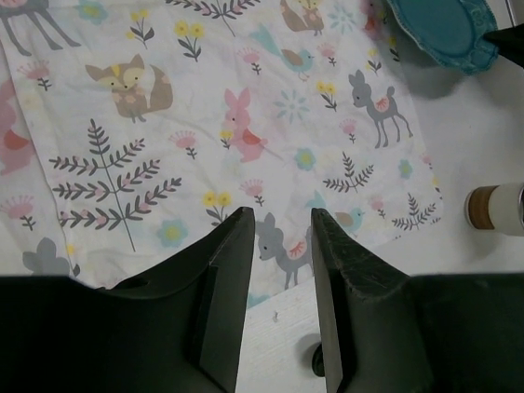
Estimate the left/right move needed to align the gripper with the cloth at pixel (185,97).
Answer:
9.9 centimeters to the left
Let me know the depth of the cloth at pixel (185,97).
Answer:
35.2 centimeters
